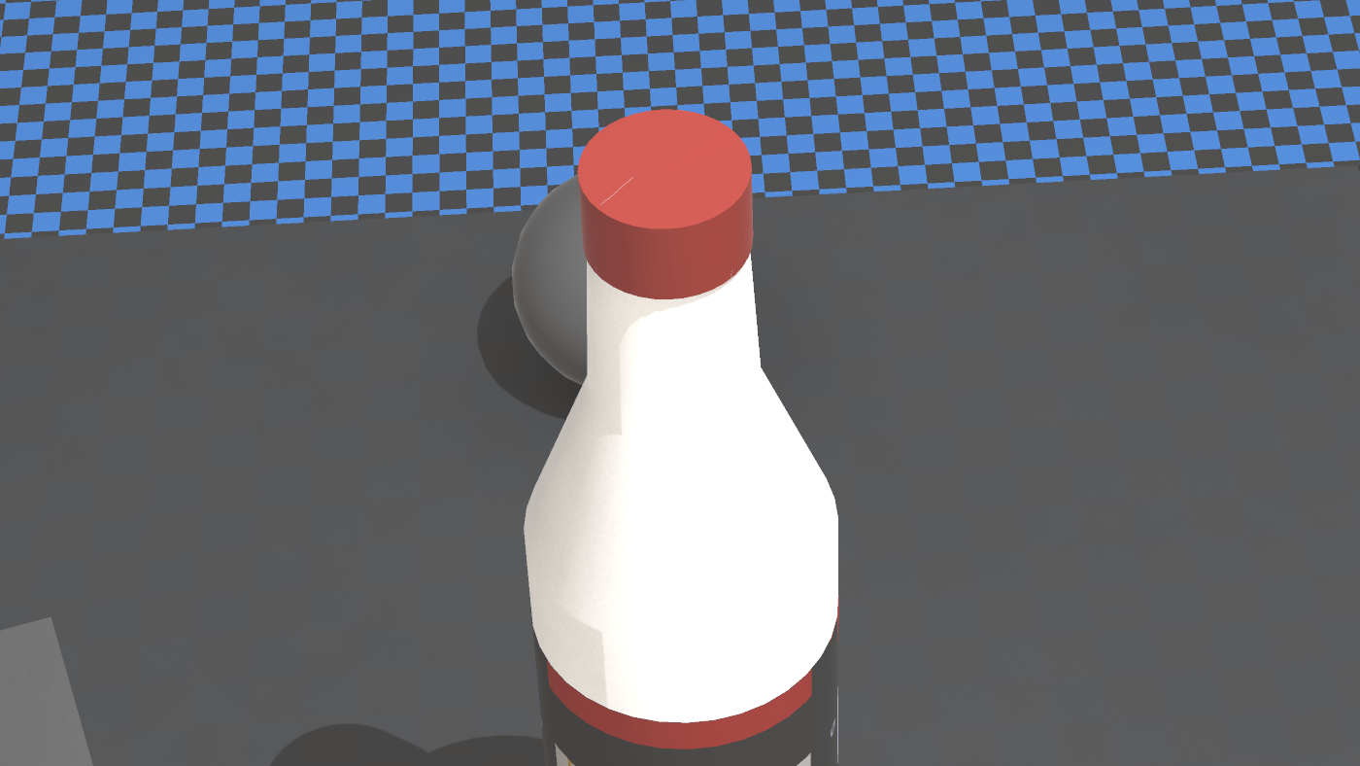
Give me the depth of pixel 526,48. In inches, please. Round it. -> 83
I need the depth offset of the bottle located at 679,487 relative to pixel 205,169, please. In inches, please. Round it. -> -55
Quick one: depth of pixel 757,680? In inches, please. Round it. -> 27
